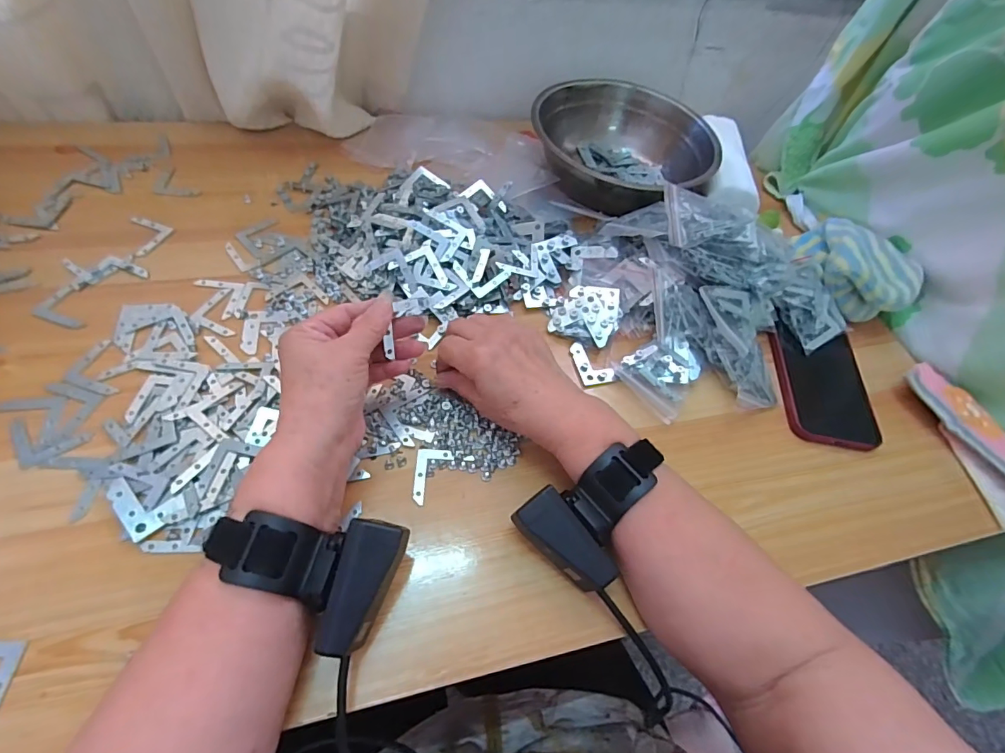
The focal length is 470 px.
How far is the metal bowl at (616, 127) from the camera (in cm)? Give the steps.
Endpoints: (542, 146), (721, 146)
Real span ≈ 21.1 cm
Span in the image = 721 - 542 = 179 px
Depth = focal length × real span / span in the image = 470 × 21.1 / 179 = 55.4 cm
